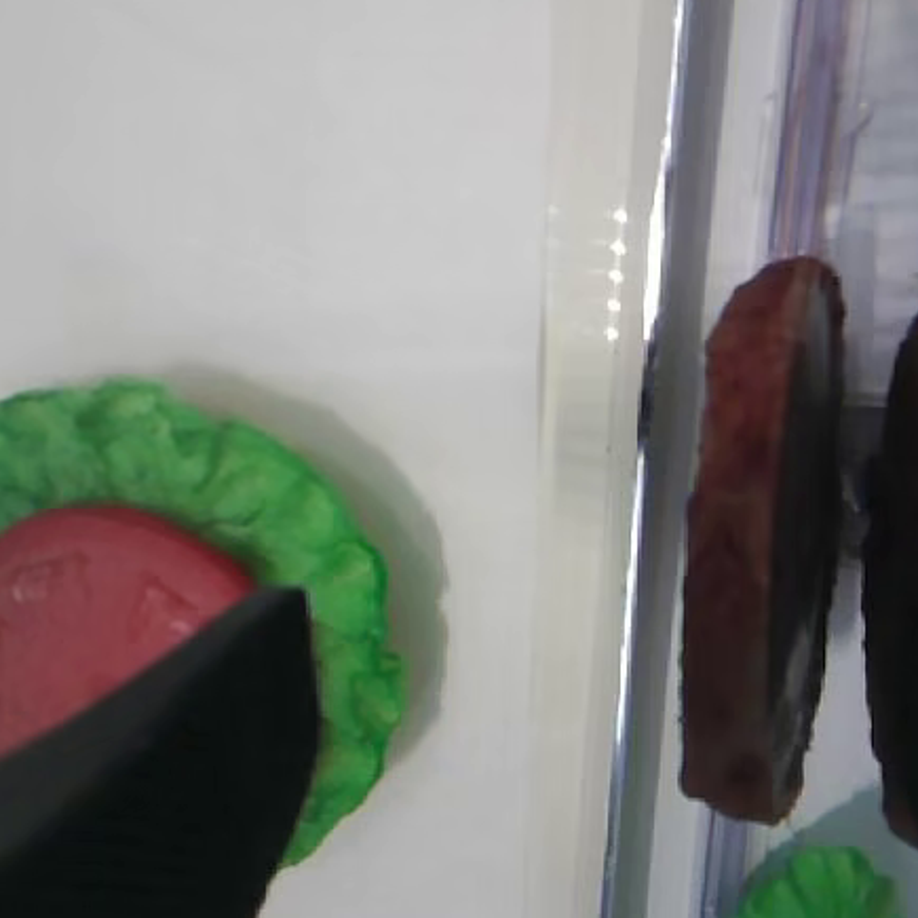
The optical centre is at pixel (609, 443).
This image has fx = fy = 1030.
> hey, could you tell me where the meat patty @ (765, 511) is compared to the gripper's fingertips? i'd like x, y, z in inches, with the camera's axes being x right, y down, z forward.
(0.8, -0.6, 0.5)
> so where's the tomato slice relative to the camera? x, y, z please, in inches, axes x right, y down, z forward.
(-4.3, 1.2, 8.4)
